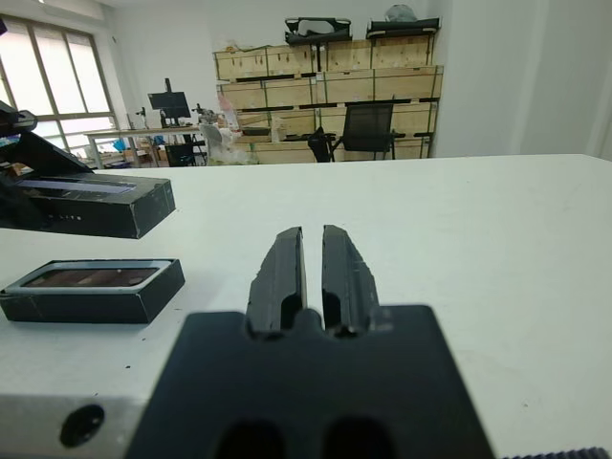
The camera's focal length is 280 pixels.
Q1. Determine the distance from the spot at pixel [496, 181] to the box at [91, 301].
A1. 543 mm

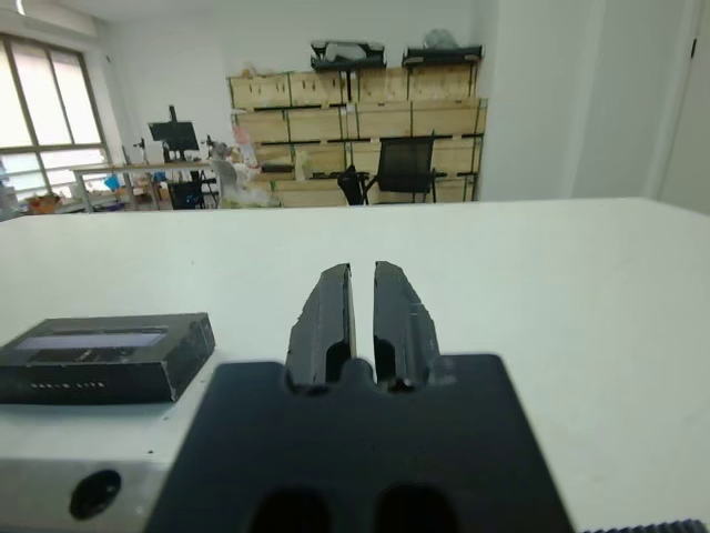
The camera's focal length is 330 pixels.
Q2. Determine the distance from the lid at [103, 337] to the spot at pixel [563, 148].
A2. 2788 mm

